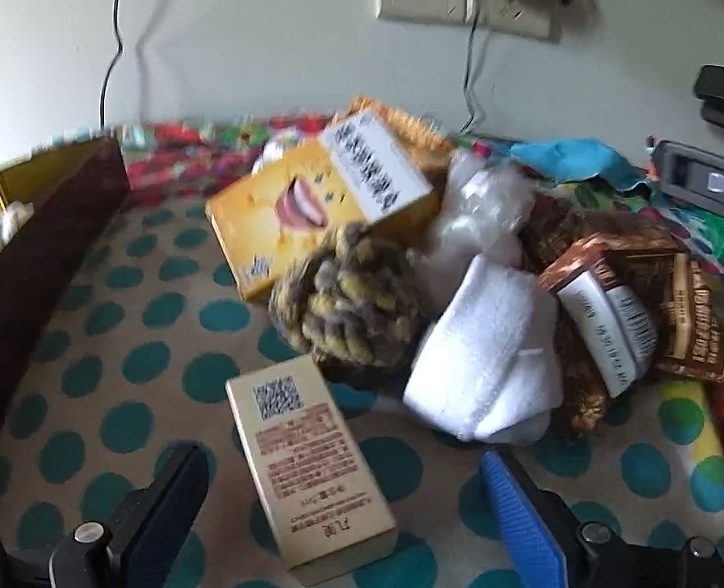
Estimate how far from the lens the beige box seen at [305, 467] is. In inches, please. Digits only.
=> 4.0
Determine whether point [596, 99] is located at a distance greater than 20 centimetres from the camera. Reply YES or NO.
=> YES
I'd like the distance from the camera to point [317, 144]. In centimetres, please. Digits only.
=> 17.1
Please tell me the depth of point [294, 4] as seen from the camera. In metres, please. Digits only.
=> 0.334
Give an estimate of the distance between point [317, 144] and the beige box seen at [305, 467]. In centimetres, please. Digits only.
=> 13.1
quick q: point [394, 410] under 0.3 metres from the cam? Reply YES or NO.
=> YES
